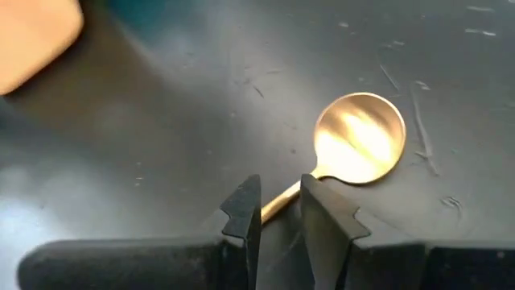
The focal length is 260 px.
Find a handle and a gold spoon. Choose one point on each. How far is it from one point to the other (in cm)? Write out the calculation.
Handle: at (288, 196), depth ≈ 12.7 cm
Gold spoon: at (360, 128), depth ≈ 12.2 cm
Offset across the image ≈ 4.6 cm
Depth offset = 12.7 - 12.2 = 0.5 cm
Distance = √(offset across the image² + depth offset²) = √(4.6² + 0.5²) = 4.6 cm
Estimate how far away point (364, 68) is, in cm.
13.5
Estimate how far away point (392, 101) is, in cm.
12.5
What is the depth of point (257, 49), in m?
0.16
